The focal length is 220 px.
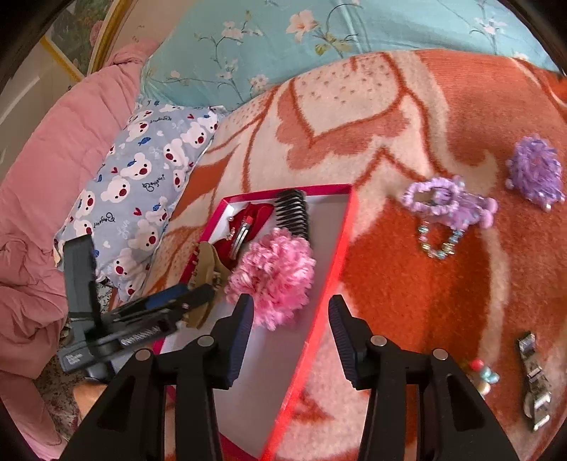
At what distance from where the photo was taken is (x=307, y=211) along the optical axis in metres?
0.239

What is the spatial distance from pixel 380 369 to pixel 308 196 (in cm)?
21.5

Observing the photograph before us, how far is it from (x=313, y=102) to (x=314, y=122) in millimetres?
58

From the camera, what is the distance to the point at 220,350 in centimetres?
7.5

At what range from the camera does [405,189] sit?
0.195m

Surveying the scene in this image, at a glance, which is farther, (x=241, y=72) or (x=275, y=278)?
(x=241, y=72)

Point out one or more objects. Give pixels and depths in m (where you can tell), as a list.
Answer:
- pink flower (273, 273): 0.181 m
- bead bracelet (439, 241)
- bear-print pillow (141, 184): 0.390 m
- silver clip (534, 382)

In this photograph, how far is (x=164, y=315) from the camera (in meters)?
0.139

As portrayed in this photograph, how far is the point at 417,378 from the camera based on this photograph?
0.062 meters

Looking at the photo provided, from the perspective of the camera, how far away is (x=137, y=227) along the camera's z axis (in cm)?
38.9

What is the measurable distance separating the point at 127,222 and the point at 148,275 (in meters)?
0.127

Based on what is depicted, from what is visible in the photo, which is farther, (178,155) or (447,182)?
(178,155)

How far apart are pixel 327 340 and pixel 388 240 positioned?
11.0 centimetres

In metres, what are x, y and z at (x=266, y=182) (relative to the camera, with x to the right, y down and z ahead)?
(-0.034, -0.096, 0.336)

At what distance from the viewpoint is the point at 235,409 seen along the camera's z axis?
0.171 metres

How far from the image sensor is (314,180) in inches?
11.06

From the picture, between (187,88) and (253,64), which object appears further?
(187,88)

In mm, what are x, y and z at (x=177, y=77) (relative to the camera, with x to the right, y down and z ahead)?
(-301, -452, 410)
